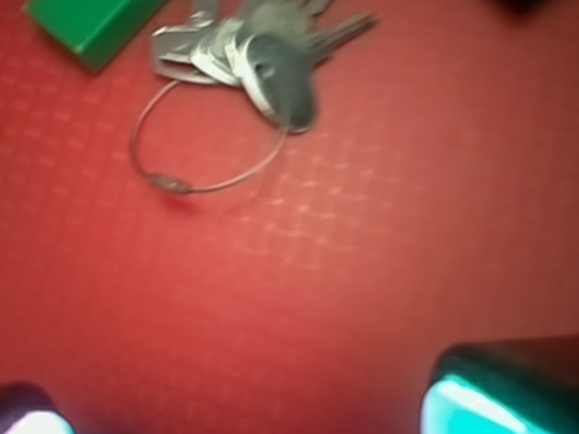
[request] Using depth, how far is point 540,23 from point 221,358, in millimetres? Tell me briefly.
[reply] The straight-line distance between point 540,23 and point 221,358 is 154 mm.
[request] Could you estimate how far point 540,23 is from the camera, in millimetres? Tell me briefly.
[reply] The camera's distance to point 540,23 comes out to 165 mm.
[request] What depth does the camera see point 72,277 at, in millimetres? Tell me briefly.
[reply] Point 72,277 is at a depth of 146 mm.
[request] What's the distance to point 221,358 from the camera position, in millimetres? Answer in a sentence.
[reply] The estimated depth of point 221,358 from the camera is 143 mm.
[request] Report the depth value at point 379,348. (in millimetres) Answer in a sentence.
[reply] Seen from the camera, point 379,348 lies at a depth of 145 mm.
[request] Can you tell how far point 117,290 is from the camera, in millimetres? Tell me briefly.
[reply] From the lens, point 117,290 is about 145 mm away.
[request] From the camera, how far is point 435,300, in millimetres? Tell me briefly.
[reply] In camera coordinates, point 435,300 has a depth of 147 mm.
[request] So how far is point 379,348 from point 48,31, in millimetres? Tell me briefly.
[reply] From point 379,348 to point 48,31 it is 145 mm.
